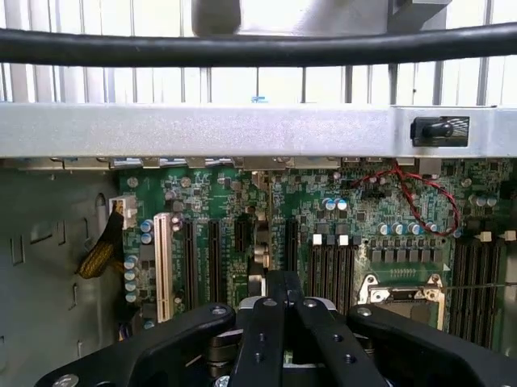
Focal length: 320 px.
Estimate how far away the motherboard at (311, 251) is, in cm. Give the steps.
Actual size ≈ 31.7 cm
Opposite edges: (124, 250), (505, 254)
Size in the image = √((505 − 124)² + (254 − 250)²) = 381 px
Depth = focal length × actual size ÷ size in the image = 320 × 31.7 ÷ 381 = 26.6 cm
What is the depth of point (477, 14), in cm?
26.3
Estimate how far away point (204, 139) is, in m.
0.098
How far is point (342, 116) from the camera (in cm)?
10.0
